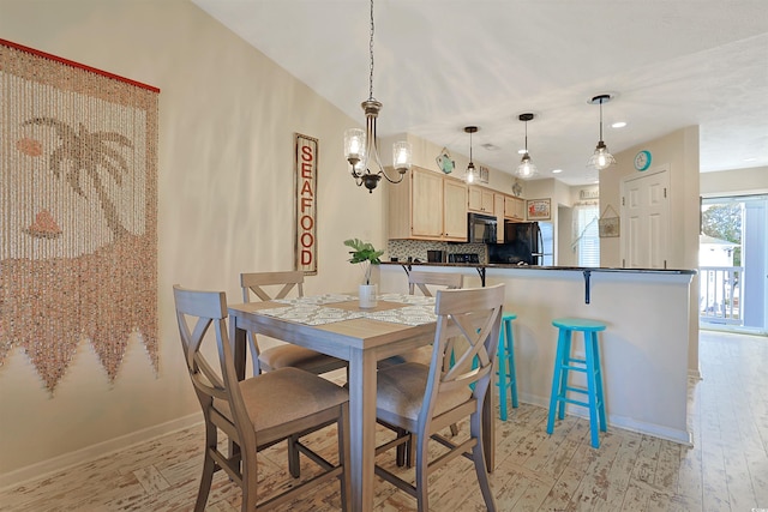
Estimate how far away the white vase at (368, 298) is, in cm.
200.6
